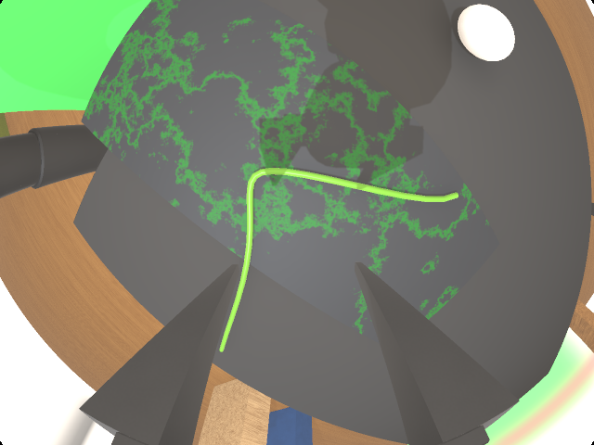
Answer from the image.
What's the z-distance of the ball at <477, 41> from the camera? 11.1 centimeters.
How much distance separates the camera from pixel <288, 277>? 22.6 centimeters.
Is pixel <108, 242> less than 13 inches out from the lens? Yep.
